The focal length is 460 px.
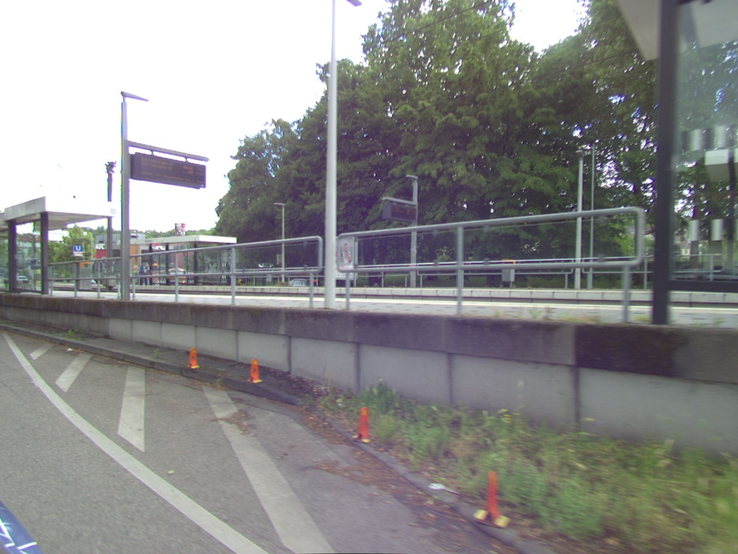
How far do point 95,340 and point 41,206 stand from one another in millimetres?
4944

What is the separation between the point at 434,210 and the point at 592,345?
914 inches

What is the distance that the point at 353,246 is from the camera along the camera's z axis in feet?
65.0

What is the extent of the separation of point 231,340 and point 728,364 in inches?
230

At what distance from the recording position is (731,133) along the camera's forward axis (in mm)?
3343

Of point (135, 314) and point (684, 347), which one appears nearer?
point (684, 347)

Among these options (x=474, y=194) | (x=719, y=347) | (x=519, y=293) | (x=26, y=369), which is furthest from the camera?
(x=474, y=194)

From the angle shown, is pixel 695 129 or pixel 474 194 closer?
pixel 695 129

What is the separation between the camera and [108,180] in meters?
23.3

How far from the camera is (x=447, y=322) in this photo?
4.49m

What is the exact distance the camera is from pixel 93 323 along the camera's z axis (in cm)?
1031

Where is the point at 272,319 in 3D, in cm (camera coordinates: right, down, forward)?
(-129, 55, 613)

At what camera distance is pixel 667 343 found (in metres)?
3.38

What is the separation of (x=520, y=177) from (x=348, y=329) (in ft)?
65.0

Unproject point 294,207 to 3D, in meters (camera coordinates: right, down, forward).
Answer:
(-5.42, -4.88, 33.27)

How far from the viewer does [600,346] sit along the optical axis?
3.65 m

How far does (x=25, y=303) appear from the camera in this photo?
1335 cm

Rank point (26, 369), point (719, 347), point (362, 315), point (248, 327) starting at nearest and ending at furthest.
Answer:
point (719, 347), point (362, 315), point (248, 327), point (26, 369)

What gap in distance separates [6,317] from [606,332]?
18219 mm

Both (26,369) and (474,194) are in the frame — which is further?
(474,194)

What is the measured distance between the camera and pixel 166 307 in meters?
7.93

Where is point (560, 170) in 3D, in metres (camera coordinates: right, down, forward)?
(9.43, -5.09, 22.92)

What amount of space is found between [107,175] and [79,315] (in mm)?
15485
